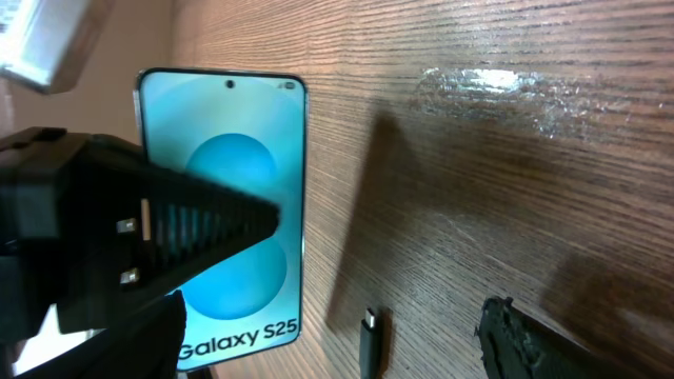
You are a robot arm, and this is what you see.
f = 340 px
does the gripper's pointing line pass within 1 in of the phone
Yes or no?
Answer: No
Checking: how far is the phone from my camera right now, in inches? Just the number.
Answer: 5.4
